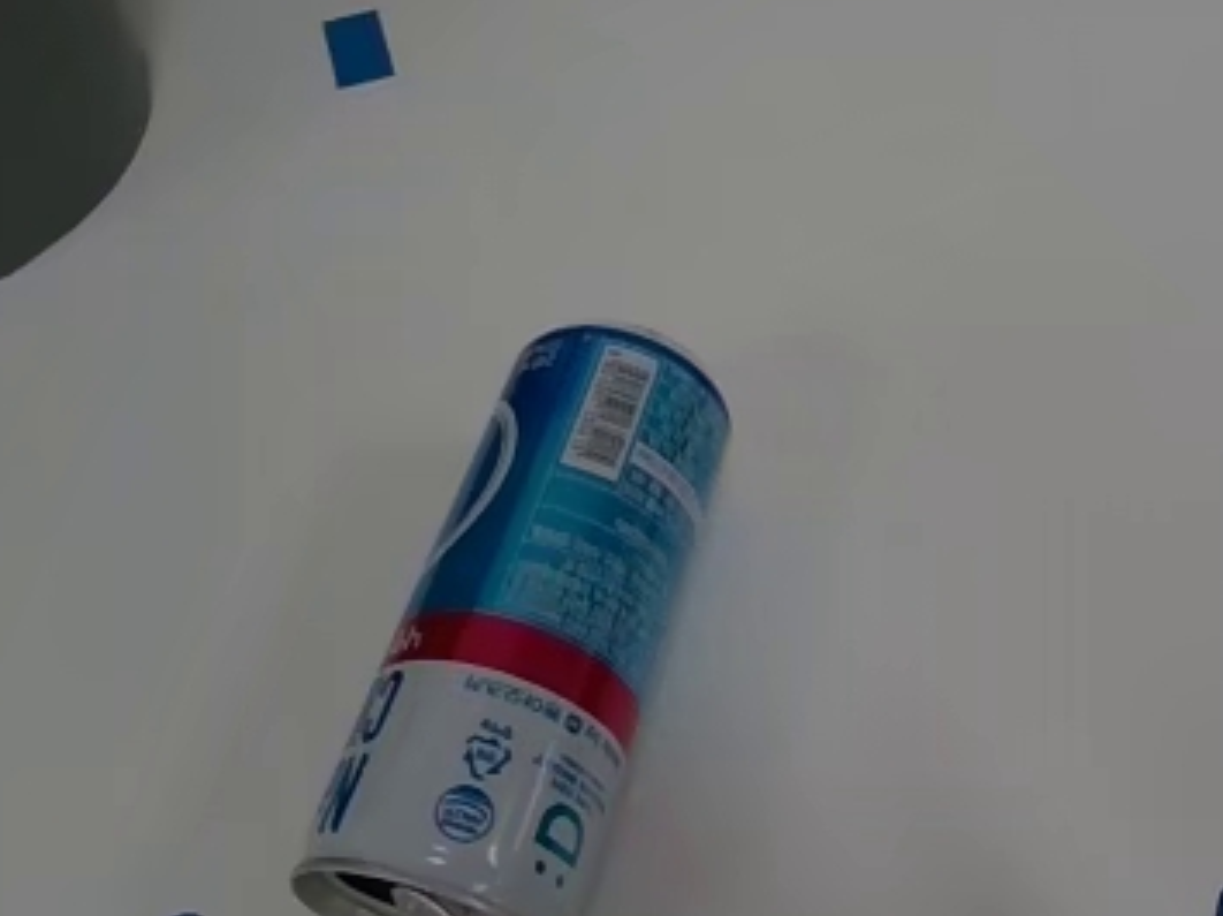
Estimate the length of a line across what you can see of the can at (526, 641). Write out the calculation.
Actual size ≈ 4.9 cm
Opposite edges: (412, 599), (645, 686)
Size in pixels = √((645 − 412)² + (686 − 599)²) = 249 px
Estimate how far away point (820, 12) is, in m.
0.442
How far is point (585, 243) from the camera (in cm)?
38.6
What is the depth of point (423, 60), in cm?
43.8
